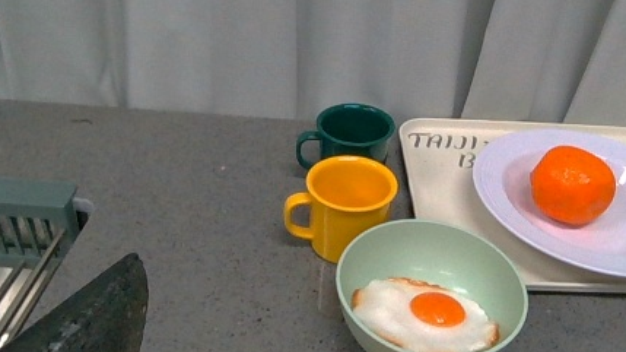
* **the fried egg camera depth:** 42.3 cm
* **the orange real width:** 7.2 cm
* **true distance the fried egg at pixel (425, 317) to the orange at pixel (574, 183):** 20.6 cm
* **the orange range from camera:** 52.6 cm
